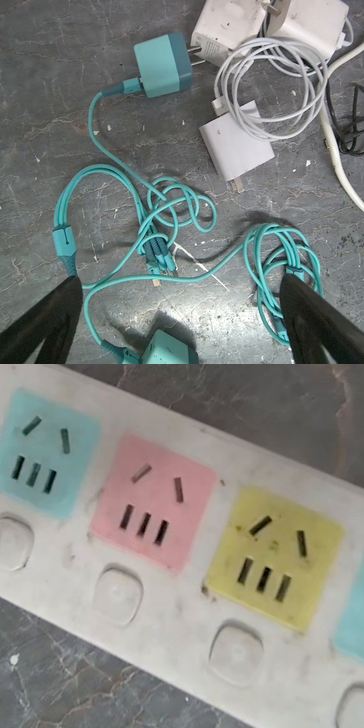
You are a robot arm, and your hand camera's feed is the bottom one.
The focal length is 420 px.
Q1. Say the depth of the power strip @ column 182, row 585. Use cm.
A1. Around 14.3 cm.

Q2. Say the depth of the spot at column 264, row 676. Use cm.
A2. Around 14.2 cm.

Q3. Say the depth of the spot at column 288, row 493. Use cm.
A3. Around 13.3 cm.

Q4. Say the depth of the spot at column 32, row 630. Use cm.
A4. Around 18.3 cm.

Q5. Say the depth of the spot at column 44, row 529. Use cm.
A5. Around 14.9 cm.

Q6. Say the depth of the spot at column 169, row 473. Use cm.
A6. Around 13.9 cm.

